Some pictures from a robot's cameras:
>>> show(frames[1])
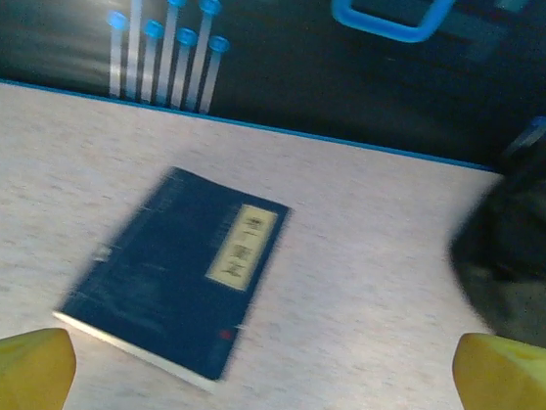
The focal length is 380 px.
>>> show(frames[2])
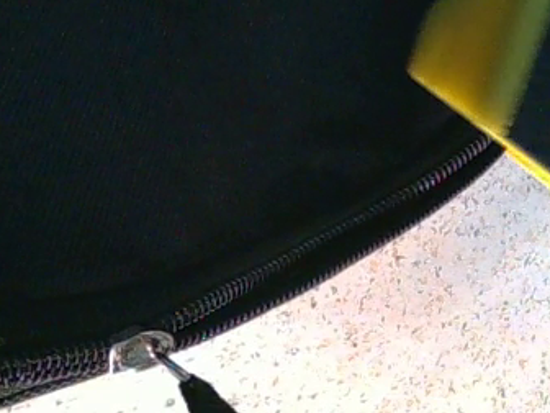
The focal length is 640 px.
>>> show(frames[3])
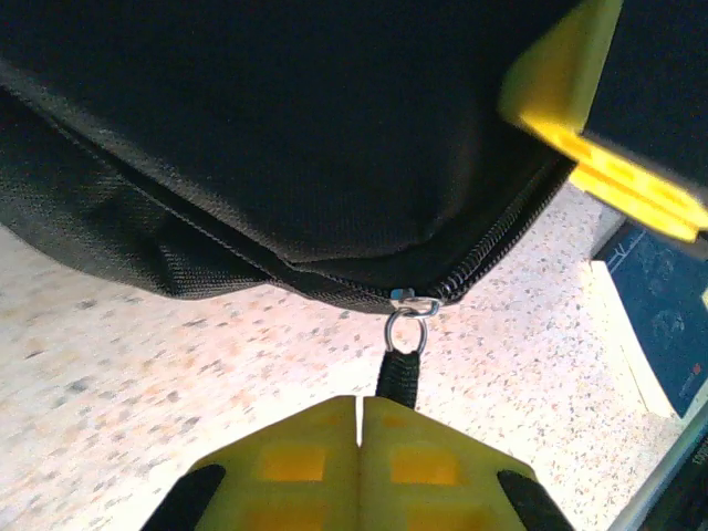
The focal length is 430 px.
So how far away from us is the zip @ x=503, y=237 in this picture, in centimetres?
Around 11.6 cm

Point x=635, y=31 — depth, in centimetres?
Around 8.7 cm

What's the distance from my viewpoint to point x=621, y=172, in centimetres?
Around 9.7 cm

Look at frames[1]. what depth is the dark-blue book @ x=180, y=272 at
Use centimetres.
Around 31.2 cm

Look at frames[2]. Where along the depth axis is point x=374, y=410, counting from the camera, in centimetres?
Around 25.7 cm

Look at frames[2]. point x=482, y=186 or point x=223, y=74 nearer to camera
Point x=223, y=74

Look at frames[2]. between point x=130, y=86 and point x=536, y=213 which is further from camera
Point x=536, y=213

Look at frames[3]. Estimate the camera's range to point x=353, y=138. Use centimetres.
Around 12.4 cm

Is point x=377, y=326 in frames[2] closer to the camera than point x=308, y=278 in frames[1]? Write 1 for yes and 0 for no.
1

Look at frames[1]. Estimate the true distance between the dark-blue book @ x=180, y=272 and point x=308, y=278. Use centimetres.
Around 12.5 cm

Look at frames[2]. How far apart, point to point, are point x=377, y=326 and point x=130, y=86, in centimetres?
Around 14.9 cm

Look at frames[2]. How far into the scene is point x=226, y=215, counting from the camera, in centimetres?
Around 15.2 cm

